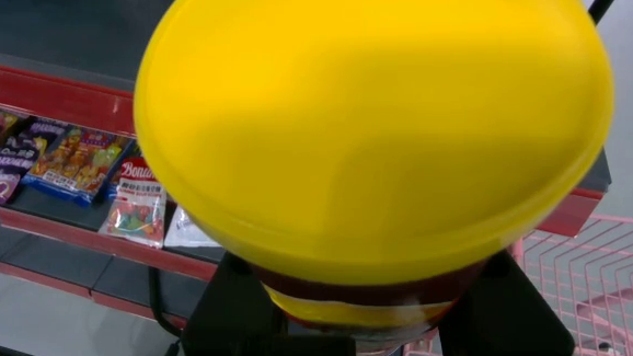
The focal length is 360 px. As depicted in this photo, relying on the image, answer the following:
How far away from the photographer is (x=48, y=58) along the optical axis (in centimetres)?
31.2

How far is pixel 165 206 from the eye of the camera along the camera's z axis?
0.685 meters

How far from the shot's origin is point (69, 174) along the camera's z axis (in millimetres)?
717

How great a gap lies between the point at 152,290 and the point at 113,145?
46.3 cm

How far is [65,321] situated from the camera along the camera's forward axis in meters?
1.042

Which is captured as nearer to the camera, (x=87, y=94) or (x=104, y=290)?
(x=87, y=94)

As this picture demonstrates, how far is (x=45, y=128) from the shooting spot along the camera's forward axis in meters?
0.802

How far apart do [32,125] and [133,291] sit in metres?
0.502

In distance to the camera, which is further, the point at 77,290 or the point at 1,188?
the point at 77,290

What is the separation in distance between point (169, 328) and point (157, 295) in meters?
0.096

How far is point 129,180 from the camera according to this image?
2.290 feet

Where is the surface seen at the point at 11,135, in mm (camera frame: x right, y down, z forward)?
(-665, -93, 802)

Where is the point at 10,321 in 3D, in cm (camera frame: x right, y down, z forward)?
(-87.4, 41.0, 105.1)

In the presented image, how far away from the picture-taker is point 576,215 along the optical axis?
0.251 meters

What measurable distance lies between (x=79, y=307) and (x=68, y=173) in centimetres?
54.9

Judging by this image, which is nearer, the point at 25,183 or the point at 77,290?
the point at 25,183

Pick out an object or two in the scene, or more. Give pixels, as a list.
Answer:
- pink cart [612,278]

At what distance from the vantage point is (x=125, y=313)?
1.045 metres
